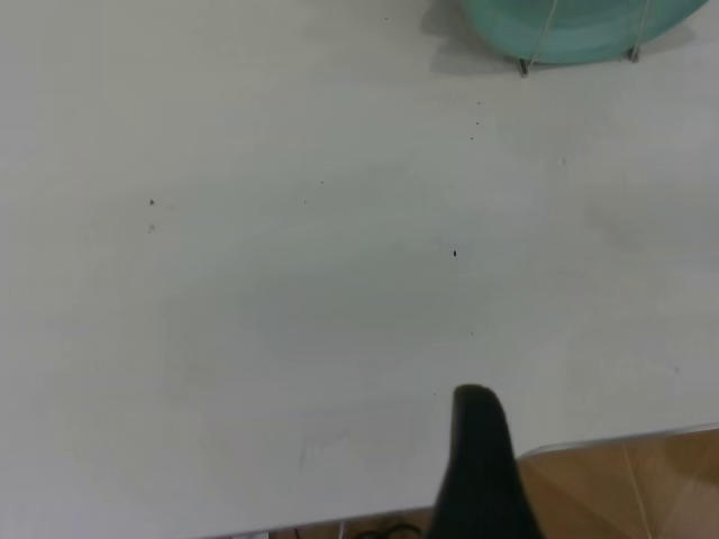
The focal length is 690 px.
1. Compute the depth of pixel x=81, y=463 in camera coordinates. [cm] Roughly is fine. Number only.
39
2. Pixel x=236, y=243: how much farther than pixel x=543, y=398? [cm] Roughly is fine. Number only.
6
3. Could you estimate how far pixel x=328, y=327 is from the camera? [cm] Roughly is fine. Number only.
41
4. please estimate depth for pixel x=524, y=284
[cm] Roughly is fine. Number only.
41
